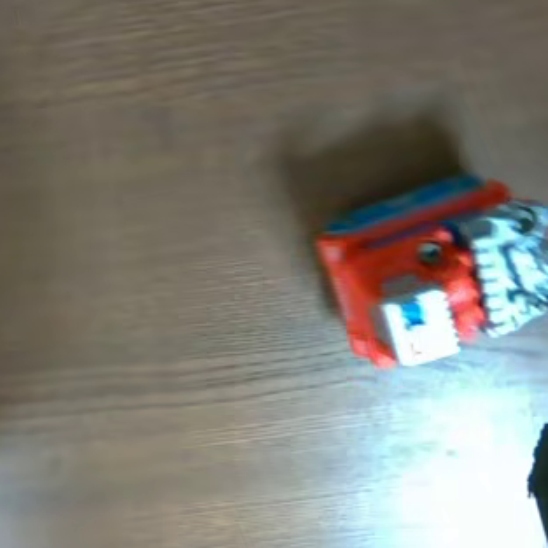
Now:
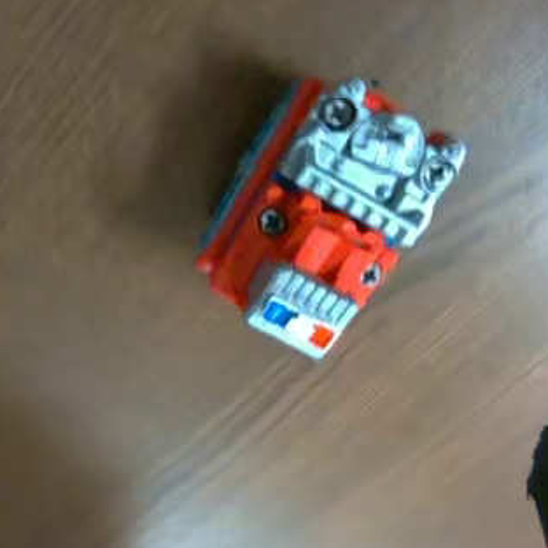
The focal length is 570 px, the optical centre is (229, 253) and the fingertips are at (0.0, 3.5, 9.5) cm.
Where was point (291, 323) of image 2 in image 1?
[416, 326]
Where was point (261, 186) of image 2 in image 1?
[426, 224]
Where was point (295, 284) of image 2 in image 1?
[438, 303]
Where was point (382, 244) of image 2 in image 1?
[480, 321]
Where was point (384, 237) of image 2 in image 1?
[486, 317]
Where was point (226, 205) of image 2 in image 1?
[378, 217]
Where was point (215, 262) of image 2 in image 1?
[351, 249]
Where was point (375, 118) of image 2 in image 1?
[543, 241]
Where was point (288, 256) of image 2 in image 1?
[435, 282]
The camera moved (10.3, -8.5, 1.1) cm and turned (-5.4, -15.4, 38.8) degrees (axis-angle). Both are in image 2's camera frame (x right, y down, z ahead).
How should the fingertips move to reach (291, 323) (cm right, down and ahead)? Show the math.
Same point in image 1: (416, 326)
Lens distortion: small
Without the rotation = (416, 326) rotated by (5.4, 15.4, -38.8) degrees = (583, 75)
Shift in x = 583 - 291 = 292 px
Pixels from centre = 583 - 229 = 354 px
Depth = (focal length · move right - pixels from centre · move ahead) / shift = (570 · 10.3 - 354 · 1.1) / 292 = (5871 - 389.4) / 292 = 5481.6 / 292 = 18.8 cm
Right of the camera = (x - centre x) · depth / focal length = (291 - 229) · 18.8 / 570 = 2.0 cm
Down from the camera = (y - centre y) · depth / focal length = (323 - 253) · 18.8 / 570 = 2.3 cm
From the fingertips = (right, down, depth) - fingertips = (2.0, 2.3, 18.8) - (0.0, 3.5, 9.5) = (2.0, -1.2, 9.3) cm
Between the fingers? no
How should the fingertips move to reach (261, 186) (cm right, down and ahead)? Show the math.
Same point in image 1: (426, 224)
Lens distortion: small
Without the rotation = (426, 224) rotated by (5.4, 15.4, -38.8) degrees = (519, -25)
Shift in x = 519 - 261 = 258 px
Pixels from centre = 519 - 229 = 290 px
Depth = (focal length · move right - pixels from centre · move ahead) / shift = (570 · 10.3 - 290 · 1.1) / 258 = (5871 - 319) / 258 = 5552 / 258 = 21.5 cm
Right of the camera = (x - centre x) · depth / focal length = (261 - 229) · 21.5 / 570 = 1.2 cm
Down from the camera = (y - centre y) · depth / focal length = (186 - 253) · 21.5 / 570 = -2.5 cm
From the fingertips = (right, down, depth) - fingertips = (1.2, -2.5, 21.5) - (0.0, 3.5, 9.5) = (1.2, -6.0, 12.0) cm
Between the fingers? no
